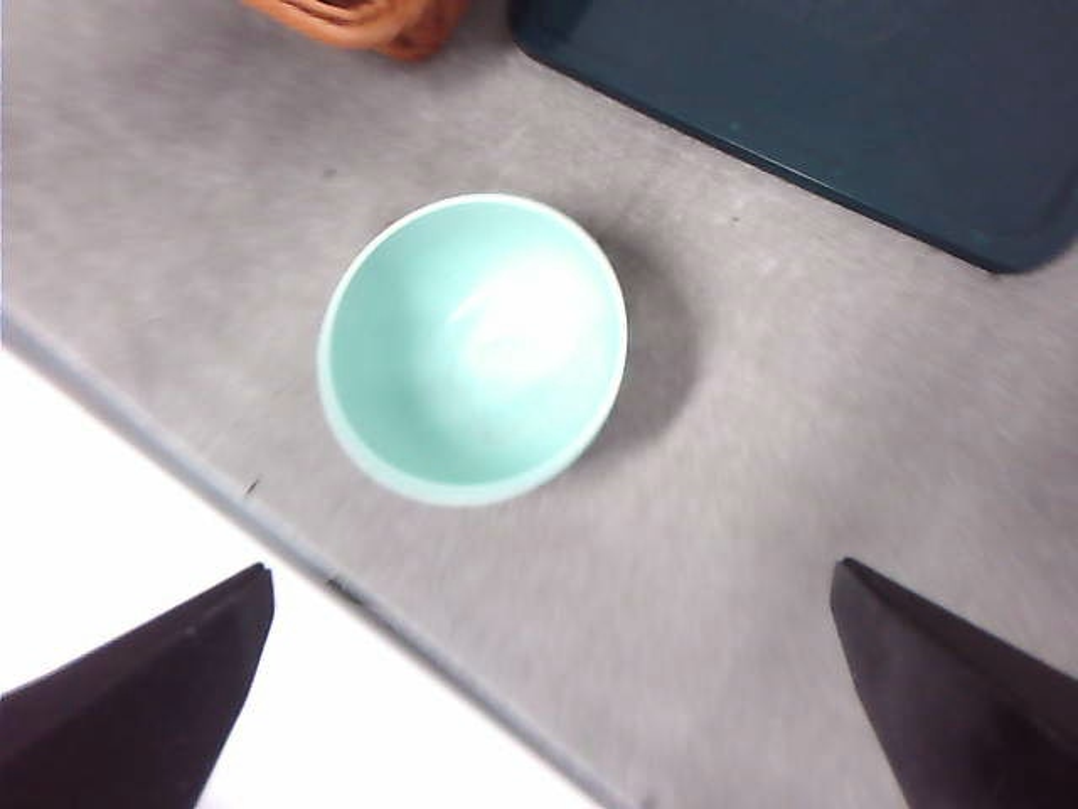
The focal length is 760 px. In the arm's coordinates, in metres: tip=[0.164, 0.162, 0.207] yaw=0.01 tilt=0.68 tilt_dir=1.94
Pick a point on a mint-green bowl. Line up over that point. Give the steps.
Mint-green bowl: at (474, 341)
Where the gripper would land: (681, 596)
Gap right in the picture ≈ -0.085 m
Gap up in the picture ≈ 0.107 m
Picture right, in the arm's axes = (cos(yaw), sin(yaw)) = (cos(0.01), sin(0.01)) = (1.000, 0.010)
Picture up, in the arm's axes = (-sin(yaw), cos(yaw)) = (-0.010, 1.000)
Move = gap right × picture right + gap up × picture up = -0.085 × (1.000, 0.010) + 0.107 × (-0.010, 1.000) = (-0.086, 0.106) m
Target = tip + move = (0.164, 0.162) + (-0.086, 0.106) = (0.078, 0.268) m
Length of the move = √((-0.086)² + 0.106²) = 0.136 m
Lined up before moving (within 0.02 m)? 0.136 ≥ 0.02, so no
